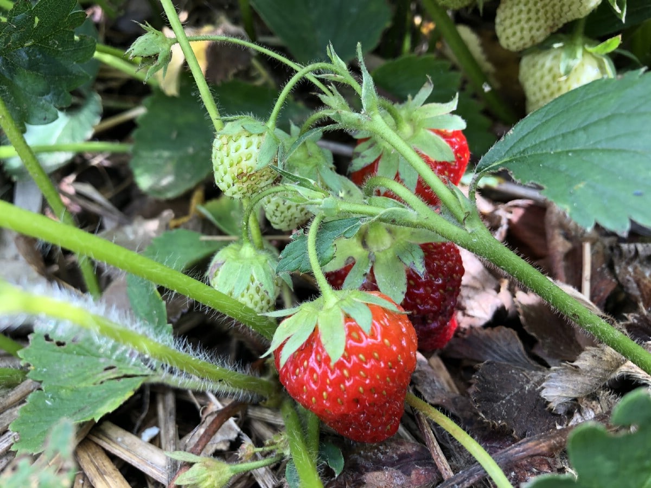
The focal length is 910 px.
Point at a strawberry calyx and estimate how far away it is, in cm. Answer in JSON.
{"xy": [325, 321], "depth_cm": 18.5}
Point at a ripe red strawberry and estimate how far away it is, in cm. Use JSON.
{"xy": [355, 374], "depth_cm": 18.4}
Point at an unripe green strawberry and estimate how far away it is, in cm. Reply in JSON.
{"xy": [553, 76], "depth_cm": 24.6}
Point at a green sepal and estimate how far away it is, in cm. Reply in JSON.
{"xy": [390, 275], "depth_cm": 20.9}
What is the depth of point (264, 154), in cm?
19.5
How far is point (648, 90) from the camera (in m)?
0.183
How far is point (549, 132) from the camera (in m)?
0.194
